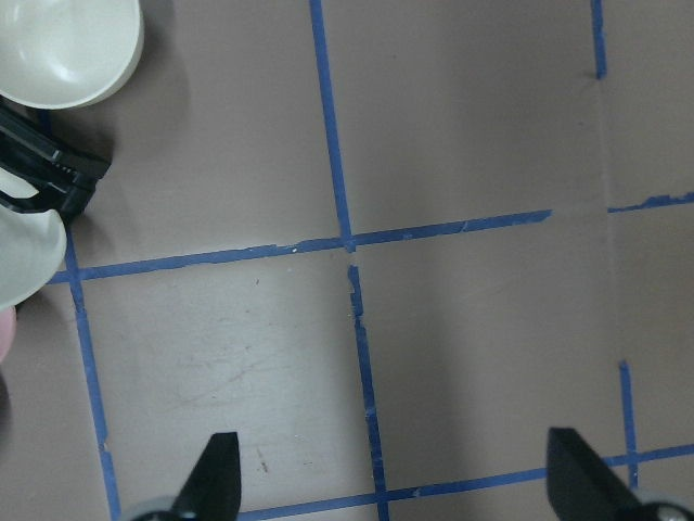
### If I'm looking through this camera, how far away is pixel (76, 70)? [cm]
41.3 centimeters.

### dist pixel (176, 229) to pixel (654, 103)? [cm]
43.7 centimeters.

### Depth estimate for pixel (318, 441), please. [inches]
18.1 inches.

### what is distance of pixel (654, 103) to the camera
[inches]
17.6 inches.

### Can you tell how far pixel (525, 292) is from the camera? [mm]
457 millimeters.

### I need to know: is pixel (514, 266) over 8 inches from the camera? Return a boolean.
True

